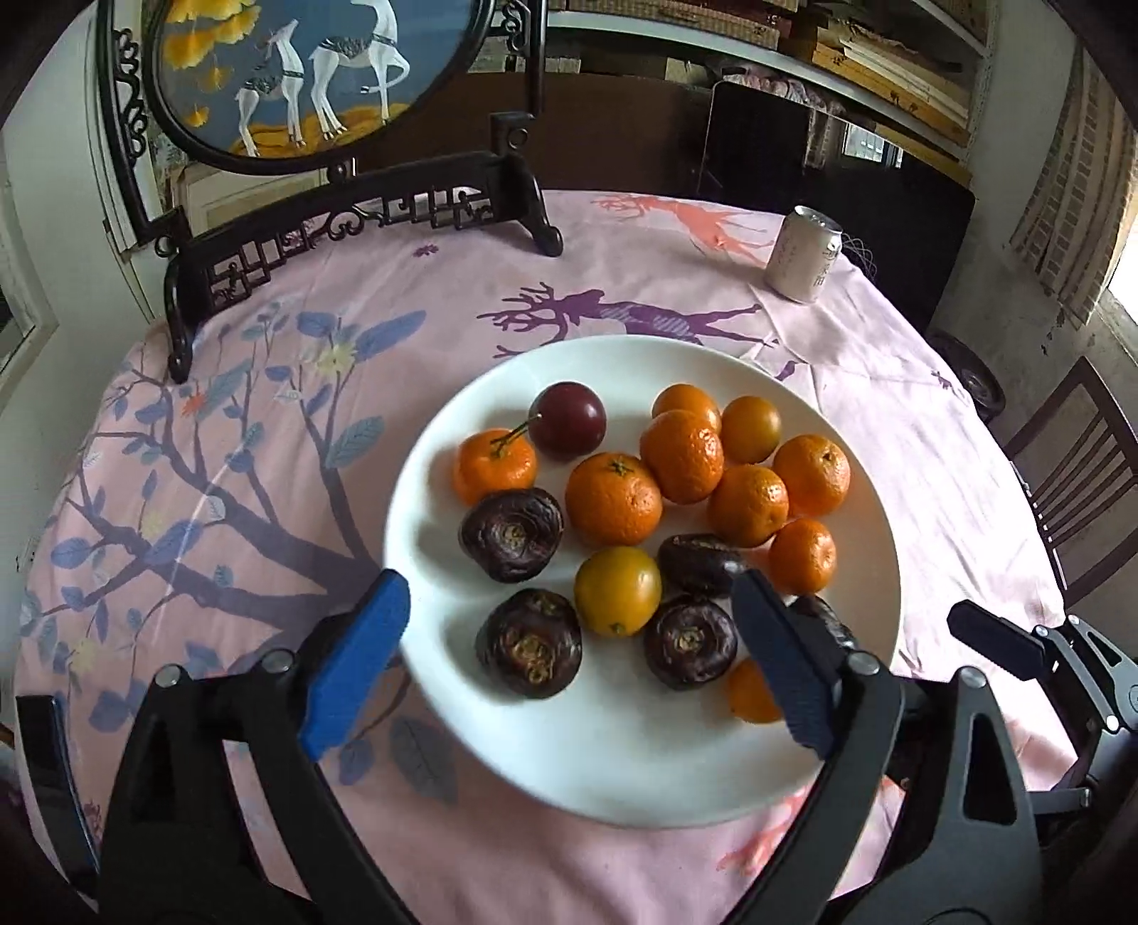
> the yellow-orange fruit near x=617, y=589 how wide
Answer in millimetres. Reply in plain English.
A gripper closing on the yellow-orange fruit near x=617, y=589 needs an opening of about 35 mm.
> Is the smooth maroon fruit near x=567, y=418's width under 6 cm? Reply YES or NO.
YES.
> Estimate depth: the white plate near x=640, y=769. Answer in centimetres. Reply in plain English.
The depth of the white plate near x=640, y=769 is 13.8 cm.
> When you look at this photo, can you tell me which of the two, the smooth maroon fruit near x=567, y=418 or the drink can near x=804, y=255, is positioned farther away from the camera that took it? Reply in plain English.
When the smooth maroon fruit near x=567, y=418 and the drink can near x=804, y=255 are compared by camera distance, the farther is the drink can.
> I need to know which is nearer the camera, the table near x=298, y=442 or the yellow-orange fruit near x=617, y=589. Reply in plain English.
Depth-wise, of the table near x=298, y=442 and the yellow-orange fruit near x=617, y=589, the nearer is the yellow-orange fruit.
